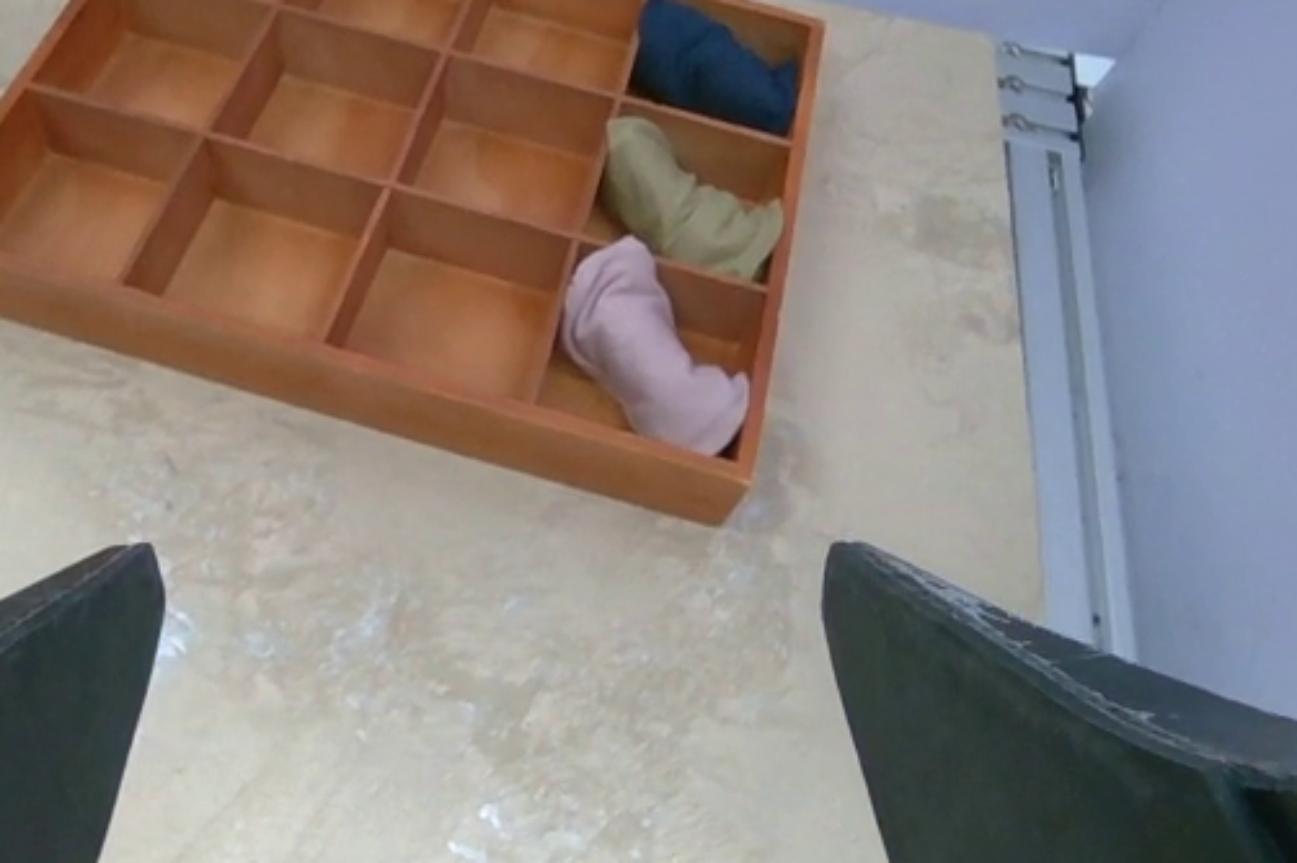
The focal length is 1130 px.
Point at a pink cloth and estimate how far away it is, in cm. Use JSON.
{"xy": [680, 396], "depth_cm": 44.5}
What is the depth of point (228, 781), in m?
0.394
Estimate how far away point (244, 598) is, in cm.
42.9
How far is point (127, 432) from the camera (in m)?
0.460
